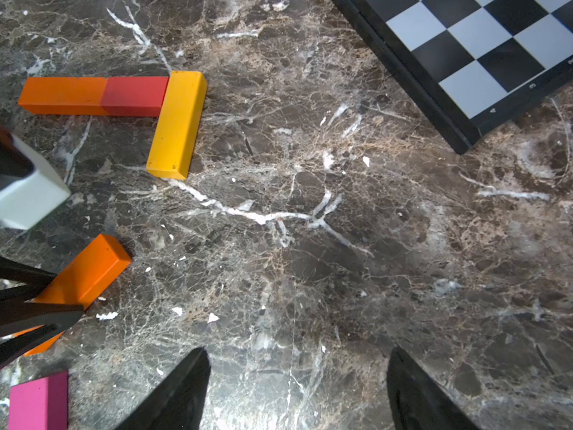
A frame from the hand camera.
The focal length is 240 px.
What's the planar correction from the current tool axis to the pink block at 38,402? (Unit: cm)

Left 17.7 cm, down 9.0 cm

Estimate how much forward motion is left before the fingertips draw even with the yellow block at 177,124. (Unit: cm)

15.3 cm

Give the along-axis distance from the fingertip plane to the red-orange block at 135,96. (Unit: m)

0.176 m

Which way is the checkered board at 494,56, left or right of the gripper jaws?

Right

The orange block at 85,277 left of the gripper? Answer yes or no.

Yes

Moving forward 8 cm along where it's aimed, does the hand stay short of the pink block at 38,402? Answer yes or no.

No

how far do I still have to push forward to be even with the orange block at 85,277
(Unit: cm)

8.1 cm

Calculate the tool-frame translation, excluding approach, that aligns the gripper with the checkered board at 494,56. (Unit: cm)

Right 14.1 cm, up 10.9 cm

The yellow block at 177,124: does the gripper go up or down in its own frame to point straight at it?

Up

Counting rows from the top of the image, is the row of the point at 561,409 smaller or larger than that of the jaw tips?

Larger

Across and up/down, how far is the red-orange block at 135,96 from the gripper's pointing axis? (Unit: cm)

Left 14.6 cm, up 8.5 cm

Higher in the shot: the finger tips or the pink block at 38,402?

The finger tips

